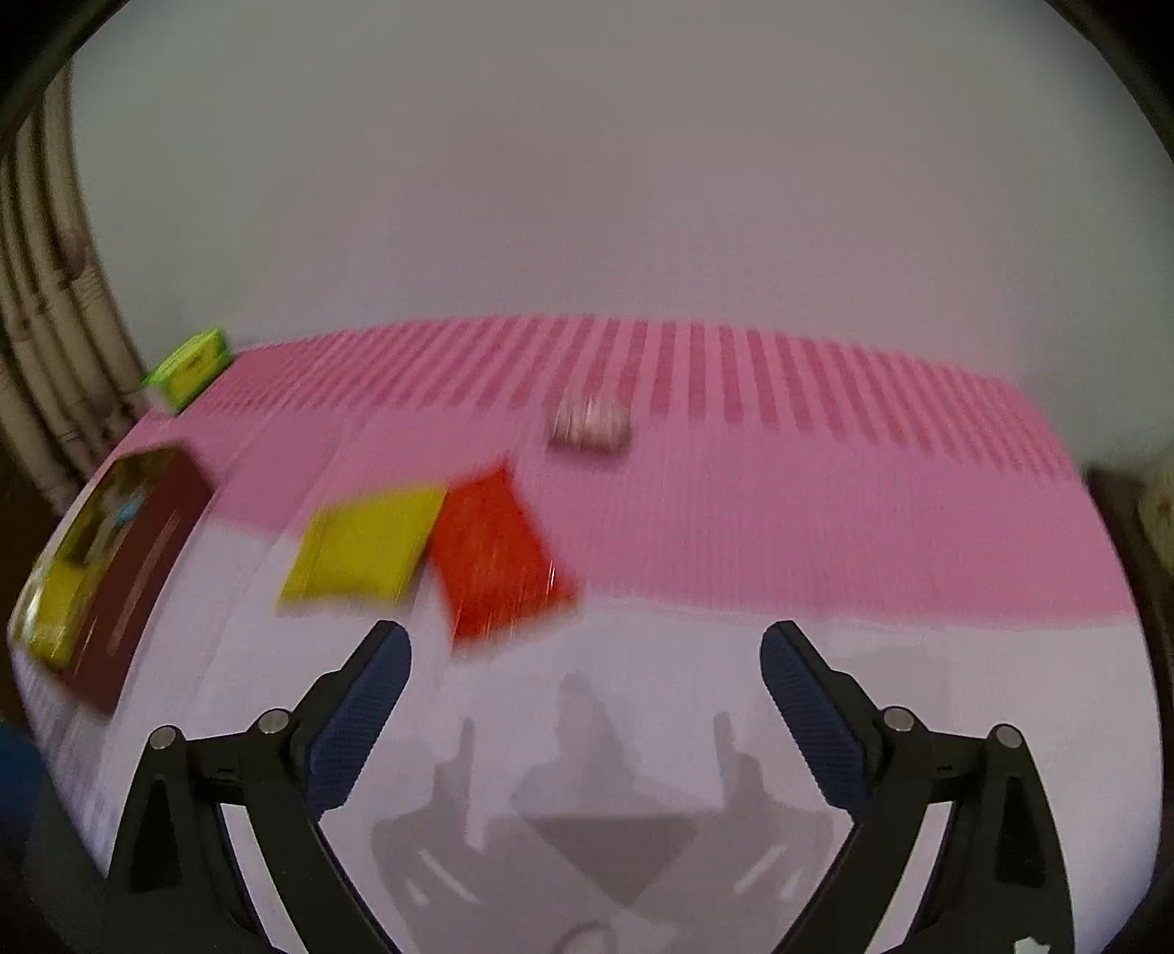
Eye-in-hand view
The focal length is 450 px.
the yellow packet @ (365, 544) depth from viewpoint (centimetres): 21
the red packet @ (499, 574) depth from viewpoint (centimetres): 21
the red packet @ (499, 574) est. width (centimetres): 5
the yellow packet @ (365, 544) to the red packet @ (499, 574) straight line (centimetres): 8
